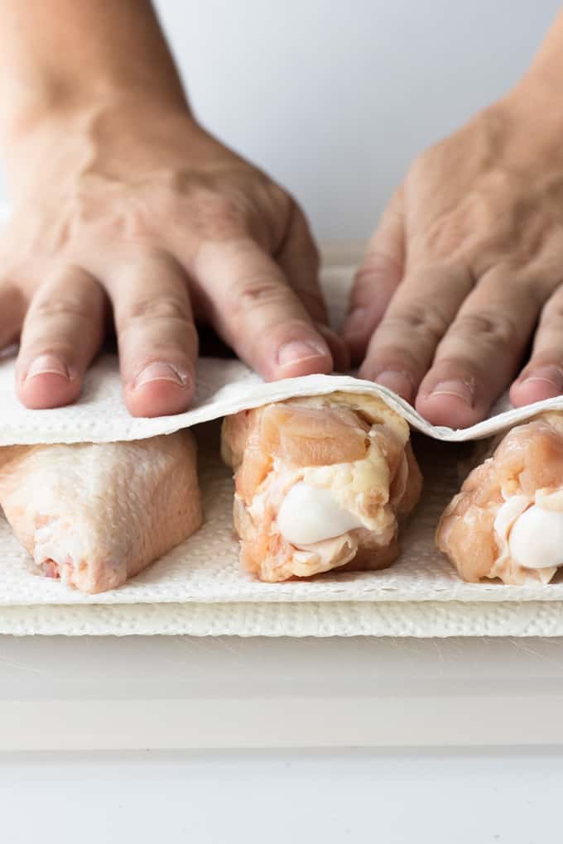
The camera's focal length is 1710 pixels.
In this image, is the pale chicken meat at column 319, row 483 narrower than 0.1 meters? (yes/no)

yes

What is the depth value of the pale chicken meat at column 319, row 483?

~0.372 meters

